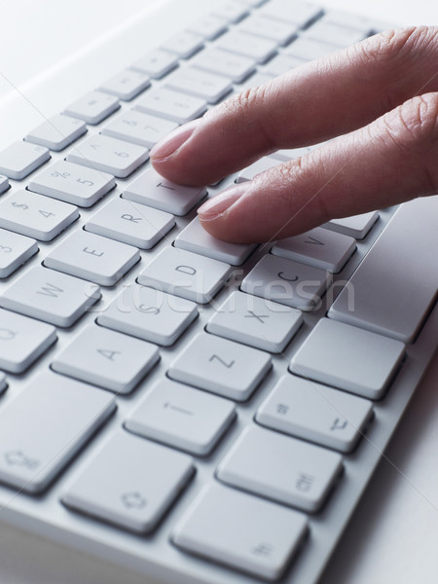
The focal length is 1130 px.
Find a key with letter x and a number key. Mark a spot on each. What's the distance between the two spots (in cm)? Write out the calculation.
Key with letter x: pixel (255, 321), depth ≈ 23.2 cm
Number key: pixel (72, 183), depth ≈ 26.6 cm
Difference across the image ≈ 5.2 cm
Depth difference = 26.6 - 23.2 = 3.4 cm
Straight-line distance = √(difference across the image² + depth difference²) = √(5.2² + 3.4²) = 6.2 cm
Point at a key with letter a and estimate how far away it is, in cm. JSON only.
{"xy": [107, 359], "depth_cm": 21.9}
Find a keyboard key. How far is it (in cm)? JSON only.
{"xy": [241, 531], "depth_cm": 19.2}
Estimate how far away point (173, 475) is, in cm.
19.9
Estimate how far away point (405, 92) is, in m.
0.308
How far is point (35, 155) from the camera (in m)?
0.274
